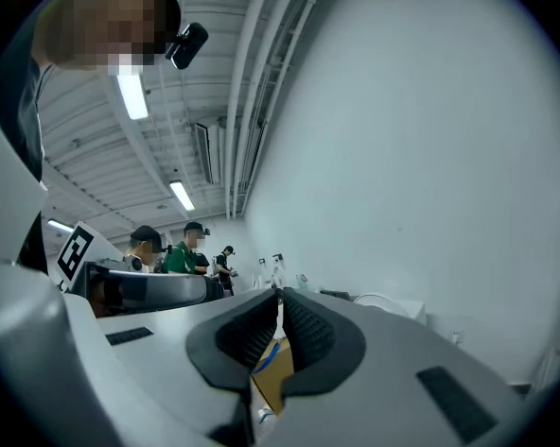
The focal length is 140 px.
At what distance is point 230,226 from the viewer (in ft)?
14.021

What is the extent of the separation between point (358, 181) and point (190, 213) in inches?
165.33

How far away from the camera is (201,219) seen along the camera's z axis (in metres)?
4.177

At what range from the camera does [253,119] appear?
1536 mm

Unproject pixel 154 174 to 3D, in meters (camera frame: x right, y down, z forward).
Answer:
(-2.010, -0.766, 1.778)

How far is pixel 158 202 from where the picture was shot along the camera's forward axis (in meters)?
2.665

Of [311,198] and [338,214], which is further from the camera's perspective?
[311,198]

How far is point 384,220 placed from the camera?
0.684 m

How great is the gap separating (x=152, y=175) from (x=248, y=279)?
3.171 m

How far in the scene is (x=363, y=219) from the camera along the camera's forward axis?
0.811 metres

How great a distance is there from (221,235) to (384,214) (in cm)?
415.1

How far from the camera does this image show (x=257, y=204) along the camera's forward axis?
2.808 m

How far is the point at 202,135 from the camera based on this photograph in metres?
1.575

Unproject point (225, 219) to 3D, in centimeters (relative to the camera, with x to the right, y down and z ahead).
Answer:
(-170.9, -11.0, 433.2)

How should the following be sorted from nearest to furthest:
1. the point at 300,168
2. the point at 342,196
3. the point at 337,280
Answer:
the point at 342,196 → the point at 337,280 → the point at 300,168

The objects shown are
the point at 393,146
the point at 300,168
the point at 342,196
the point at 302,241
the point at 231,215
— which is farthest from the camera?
the point at 231,215

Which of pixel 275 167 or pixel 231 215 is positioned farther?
pixel 231 215

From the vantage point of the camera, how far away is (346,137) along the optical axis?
2.543ft

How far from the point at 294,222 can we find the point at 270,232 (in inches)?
36.06

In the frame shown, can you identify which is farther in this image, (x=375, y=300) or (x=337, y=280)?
(x=337, y=280)

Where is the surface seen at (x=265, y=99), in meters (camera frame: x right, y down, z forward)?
(-0.182, -1.524, 1.410)

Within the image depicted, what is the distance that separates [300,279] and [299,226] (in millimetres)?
561

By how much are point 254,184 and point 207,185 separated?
1.178 metres
